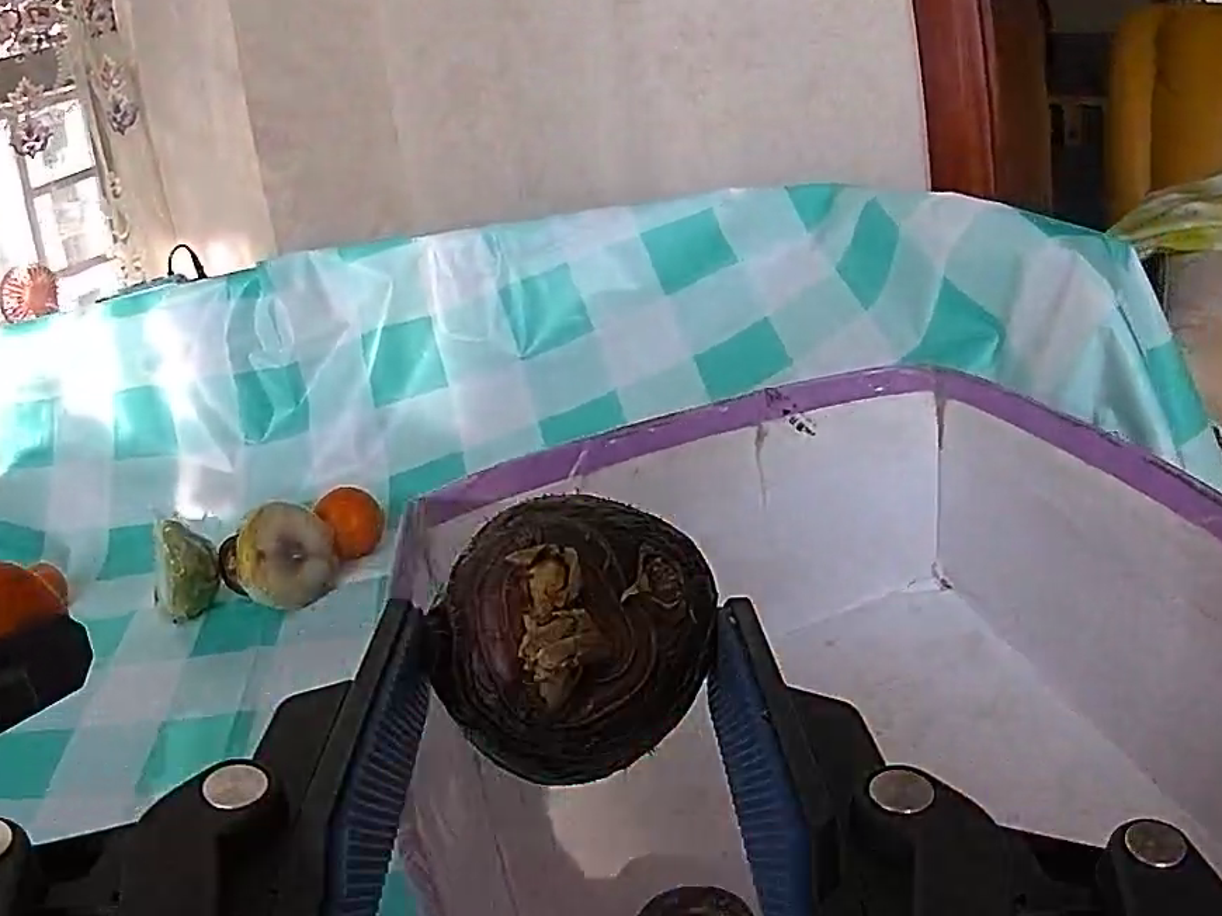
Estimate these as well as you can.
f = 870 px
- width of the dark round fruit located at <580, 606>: 37 mm.
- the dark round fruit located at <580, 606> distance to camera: 110 mm.
